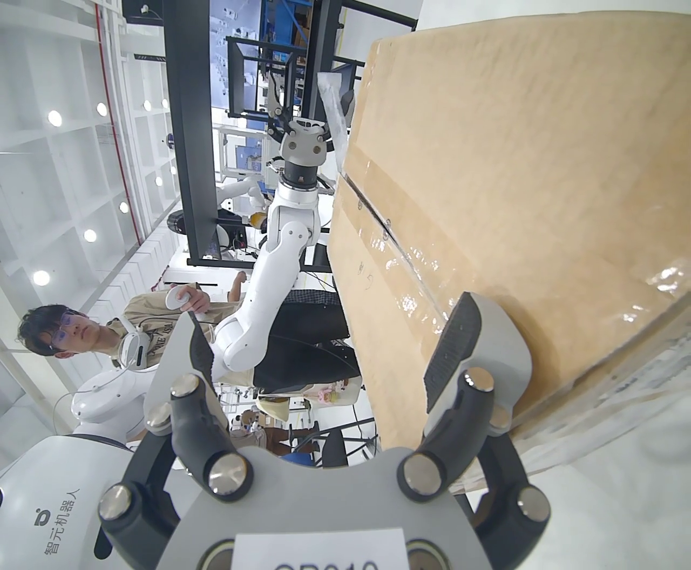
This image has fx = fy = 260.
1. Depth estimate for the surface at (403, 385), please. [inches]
Its depth is about 7 in.
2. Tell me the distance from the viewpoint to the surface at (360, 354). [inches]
Maybe 10 in.
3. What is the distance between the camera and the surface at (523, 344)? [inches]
Approximately 3 in.
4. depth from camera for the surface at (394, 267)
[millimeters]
Around 172 mm.
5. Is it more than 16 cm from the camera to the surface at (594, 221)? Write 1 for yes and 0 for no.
0
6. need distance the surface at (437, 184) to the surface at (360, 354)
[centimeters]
Estimated: 16 cm.
